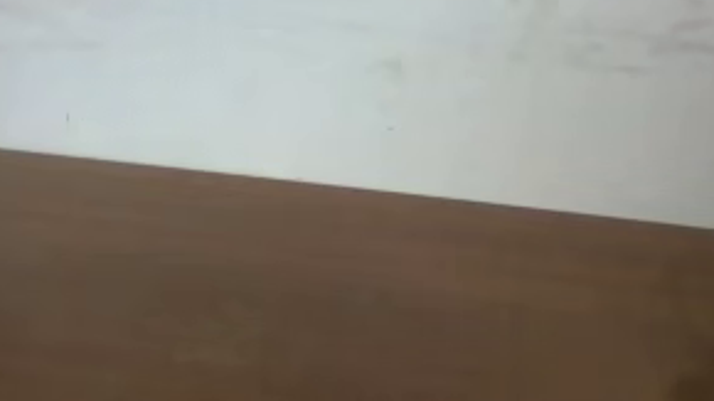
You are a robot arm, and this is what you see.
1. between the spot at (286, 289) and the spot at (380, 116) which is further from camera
the spot at (380, 116)
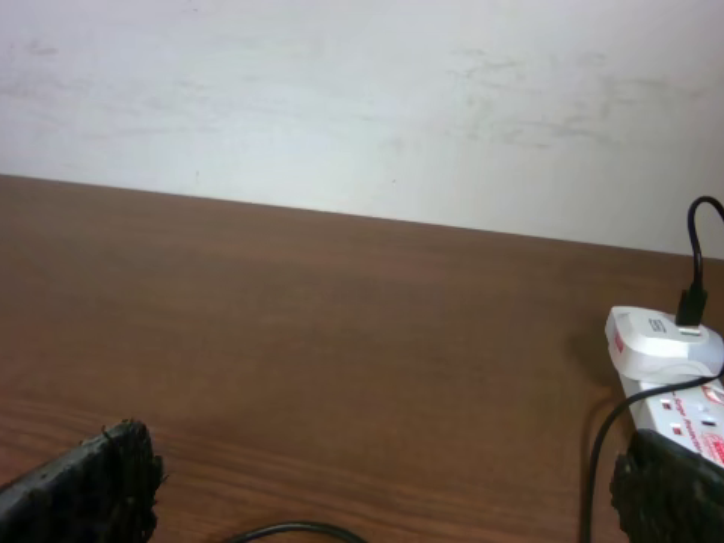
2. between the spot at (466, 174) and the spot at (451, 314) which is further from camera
the spot at (466, 174)
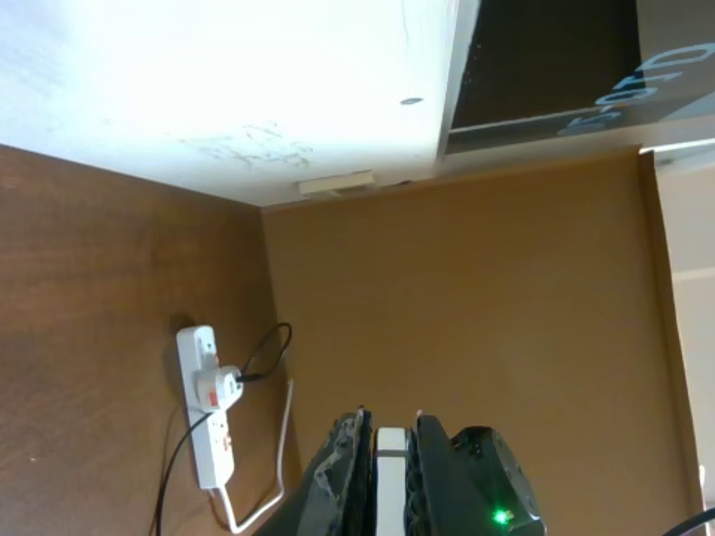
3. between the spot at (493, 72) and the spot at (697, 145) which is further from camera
the spot at (697, 145)
